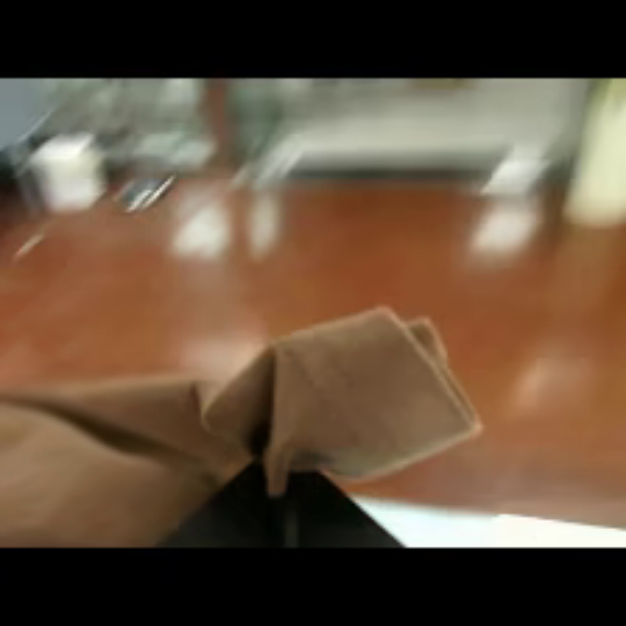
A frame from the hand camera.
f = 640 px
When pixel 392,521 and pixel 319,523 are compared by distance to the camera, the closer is pixel 319,523.
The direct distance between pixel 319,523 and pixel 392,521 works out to 64.7 centimeters.
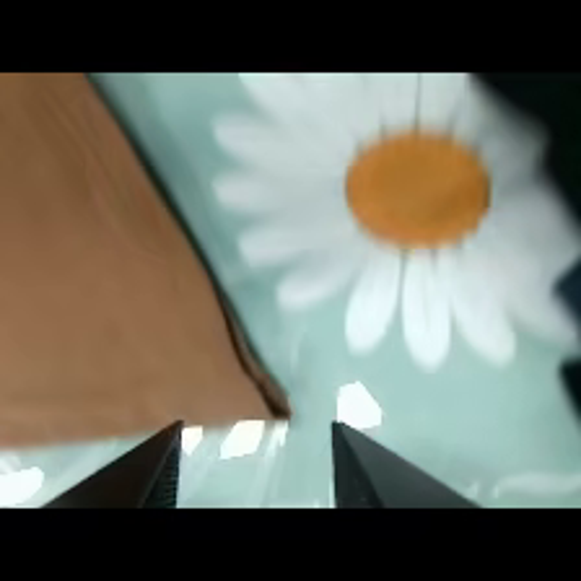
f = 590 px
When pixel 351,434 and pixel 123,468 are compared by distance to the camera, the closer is pixel 123,468.
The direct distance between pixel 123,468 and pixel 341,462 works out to 6.8 centimeters.
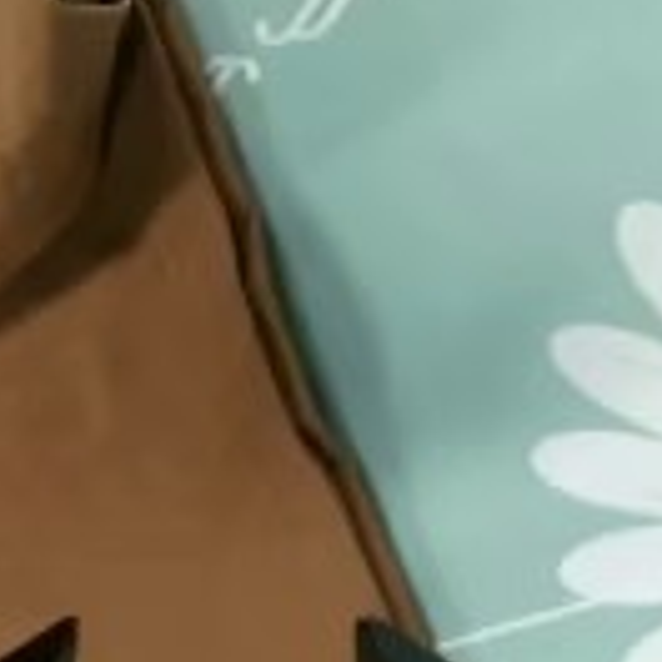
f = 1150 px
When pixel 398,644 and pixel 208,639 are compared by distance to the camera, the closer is pixel 398,644.
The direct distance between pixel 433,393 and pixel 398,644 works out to 5.4 centimeters.
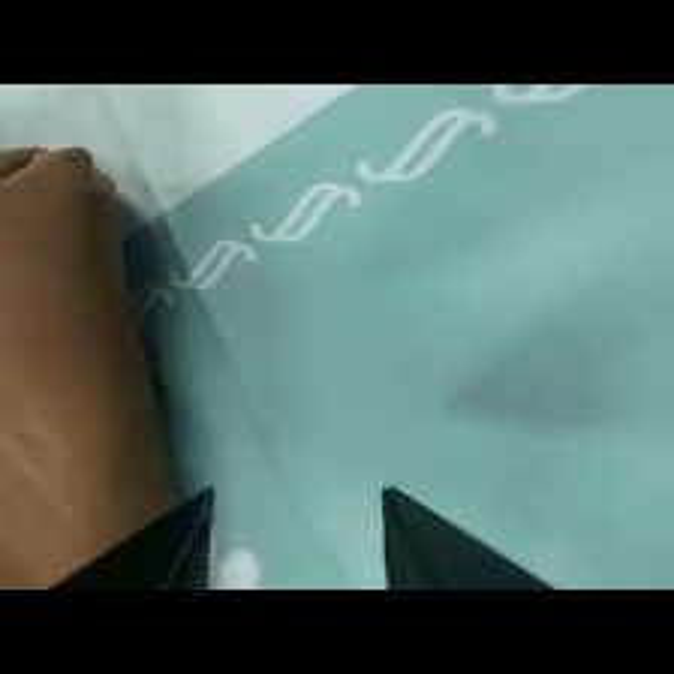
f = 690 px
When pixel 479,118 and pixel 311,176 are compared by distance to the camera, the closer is pixel 479,118.
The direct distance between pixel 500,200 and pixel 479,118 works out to 1.6 centimeters.
